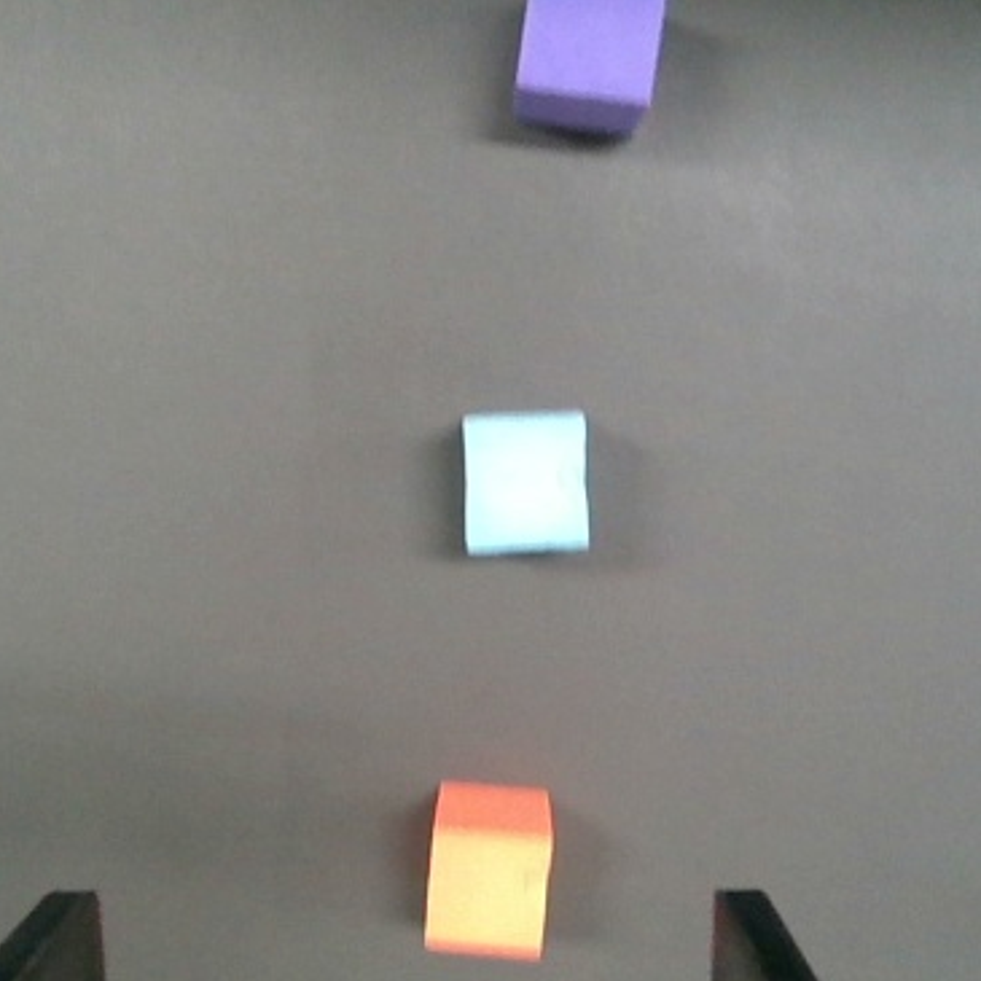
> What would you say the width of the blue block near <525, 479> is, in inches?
Approx. 2.4 inches.
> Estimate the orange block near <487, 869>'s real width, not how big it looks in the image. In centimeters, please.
Approx. 6.1 centimeters.
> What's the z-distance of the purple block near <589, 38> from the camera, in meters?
Approx. 0.461 meters.
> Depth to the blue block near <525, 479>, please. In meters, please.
Approx. 0.501 meters.
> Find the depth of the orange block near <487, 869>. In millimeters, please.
Approx. 522 millimeters.
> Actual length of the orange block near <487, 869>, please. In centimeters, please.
Approx. 8.7 centimeters.
